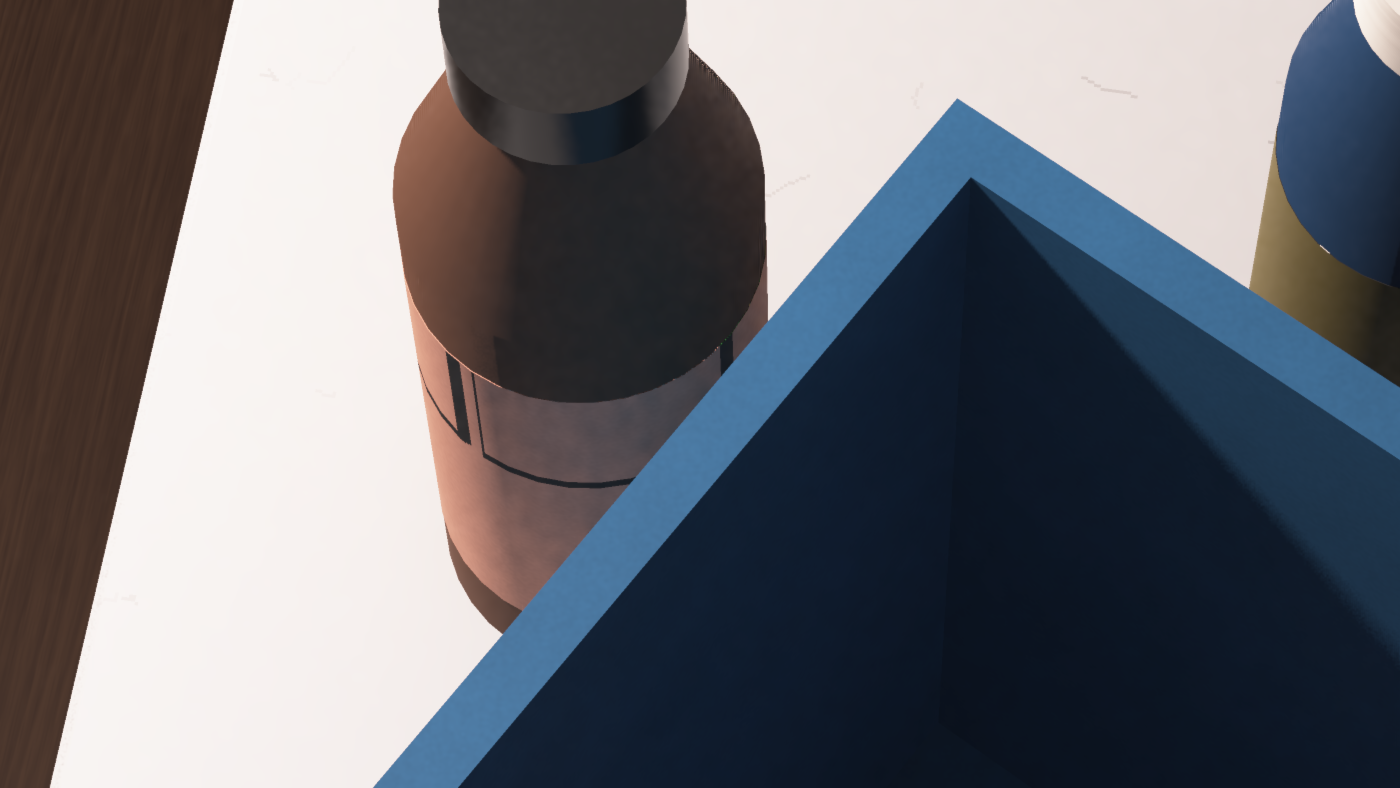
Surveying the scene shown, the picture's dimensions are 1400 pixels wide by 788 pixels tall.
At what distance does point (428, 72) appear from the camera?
2.544 ft

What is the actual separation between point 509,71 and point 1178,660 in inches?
4.71

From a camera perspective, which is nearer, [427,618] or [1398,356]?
[1398,356]

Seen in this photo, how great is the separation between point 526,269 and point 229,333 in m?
0.138

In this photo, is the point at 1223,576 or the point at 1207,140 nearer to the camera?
the point at 1223,576

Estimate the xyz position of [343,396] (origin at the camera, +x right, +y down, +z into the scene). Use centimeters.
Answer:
(-5.3, 0.0, 75.2)

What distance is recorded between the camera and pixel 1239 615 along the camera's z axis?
24.44 inches

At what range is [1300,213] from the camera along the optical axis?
26.35 inches

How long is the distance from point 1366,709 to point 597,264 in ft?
0.360

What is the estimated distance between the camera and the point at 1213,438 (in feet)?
1.919

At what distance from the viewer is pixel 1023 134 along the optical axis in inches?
30.26

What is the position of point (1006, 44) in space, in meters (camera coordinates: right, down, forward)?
(0.047, -0.054, 0.775)

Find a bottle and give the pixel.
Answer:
(569,267)

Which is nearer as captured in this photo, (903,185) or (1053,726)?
(903,185)

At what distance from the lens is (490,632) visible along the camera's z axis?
28.92 inches

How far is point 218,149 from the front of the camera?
770mm

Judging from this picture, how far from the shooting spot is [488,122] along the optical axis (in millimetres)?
607
